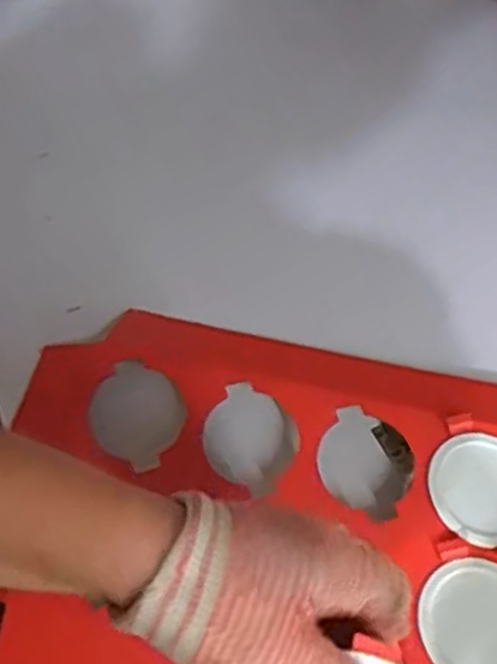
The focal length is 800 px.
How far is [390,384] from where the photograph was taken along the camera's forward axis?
22.61 inches

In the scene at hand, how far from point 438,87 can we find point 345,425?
0.395m

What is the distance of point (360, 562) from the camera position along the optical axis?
337 mm

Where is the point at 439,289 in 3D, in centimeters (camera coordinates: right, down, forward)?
(15.8, -3.7, 65.2)

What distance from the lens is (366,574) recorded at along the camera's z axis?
0.338 metres

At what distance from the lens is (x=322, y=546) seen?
32.8 centimetres

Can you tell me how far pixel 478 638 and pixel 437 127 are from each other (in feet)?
1.481

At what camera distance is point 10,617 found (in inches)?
19.48

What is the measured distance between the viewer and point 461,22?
83.1 cm

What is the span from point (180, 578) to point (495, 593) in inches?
10.48

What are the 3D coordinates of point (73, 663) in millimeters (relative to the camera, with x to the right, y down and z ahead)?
(-98, 184, 491)

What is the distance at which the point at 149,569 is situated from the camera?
1.018 ft

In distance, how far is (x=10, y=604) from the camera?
496 mm

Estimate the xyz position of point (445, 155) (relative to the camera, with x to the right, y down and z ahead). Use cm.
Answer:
(18.6, -16.7, 72.7)

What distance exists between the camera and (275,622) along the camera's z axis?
30.6 cm

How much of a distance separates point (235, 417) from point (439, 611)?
0.567 ft
